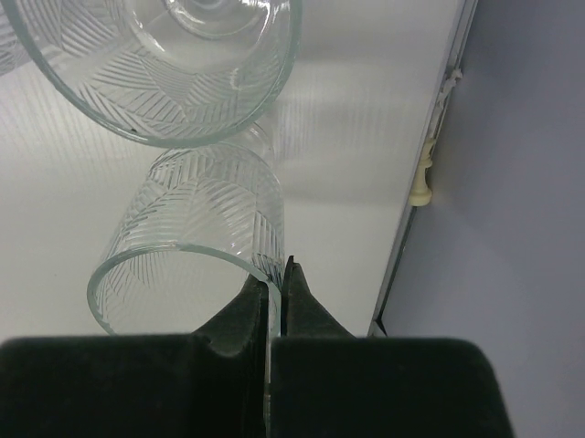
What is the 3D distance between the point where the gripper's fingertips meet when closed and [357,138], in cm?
11.6

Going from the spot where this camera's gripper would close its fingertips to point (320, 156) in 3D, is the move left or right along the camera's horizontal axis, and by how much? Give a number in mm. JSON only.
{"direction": "right", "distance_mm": 23}

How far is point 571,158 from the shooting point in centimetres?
16.0

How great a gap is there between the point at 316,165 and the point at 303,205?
33 millimetres

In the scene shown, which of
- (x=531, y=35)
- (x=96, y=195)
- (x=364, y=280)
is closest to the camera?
(x=531, y=35)

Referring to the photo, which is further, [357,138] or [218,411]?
[357,138]

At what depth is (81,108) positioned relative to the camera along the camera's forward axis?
0.307 feet

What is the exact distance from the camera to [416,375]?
3.1 cm

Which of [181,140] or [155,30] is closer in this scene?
[181,140]

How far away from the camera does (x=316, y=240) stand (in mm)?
279

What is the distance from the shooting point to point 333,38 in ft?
0.626

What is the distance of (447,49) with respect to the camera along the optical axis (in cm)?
20.0

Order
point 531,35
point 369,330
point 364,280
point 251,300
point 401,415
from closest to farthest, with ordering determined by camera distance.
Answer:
point 401,415
point 251,300
point 531,35
point 364,280
point 369,330

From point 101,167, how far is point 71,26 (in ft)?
0.471

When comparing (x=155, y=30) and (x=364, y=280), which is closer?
(x=155, y=30)

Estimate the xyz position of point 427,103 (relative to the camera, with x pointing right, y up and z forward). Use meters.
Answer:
(0.081, 0.072, 0.217)

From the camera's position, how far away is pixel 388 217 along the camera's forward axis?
0.270m

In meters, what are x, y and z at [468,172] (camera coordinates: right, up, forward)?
(0.117, 0.033, 0.242)

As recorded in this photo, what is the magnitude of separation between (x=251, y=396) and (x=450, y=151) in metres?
0.252

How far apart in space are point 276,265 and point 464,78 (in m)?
0.199

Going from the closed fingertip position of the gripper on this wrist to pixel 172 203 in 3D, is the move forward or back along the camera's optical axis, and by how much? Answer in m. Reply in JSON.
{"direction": "back", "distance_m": 0.021}

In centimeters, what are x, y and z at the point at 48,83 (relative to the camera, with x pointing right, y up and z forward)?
(-13.5, 7.6, 19.5)

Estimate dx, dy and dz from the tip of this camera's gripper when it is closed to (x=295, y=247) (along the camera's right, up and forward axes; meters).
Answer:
(0.007, -0.001, 0.133)

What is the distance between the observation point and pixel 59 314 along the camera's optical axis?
0.313 m

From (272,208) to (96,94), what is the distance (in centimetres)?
7.5

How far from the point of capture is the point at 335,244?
282 mm

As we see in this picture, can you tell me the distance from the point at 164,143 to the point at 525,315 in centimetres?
19.7
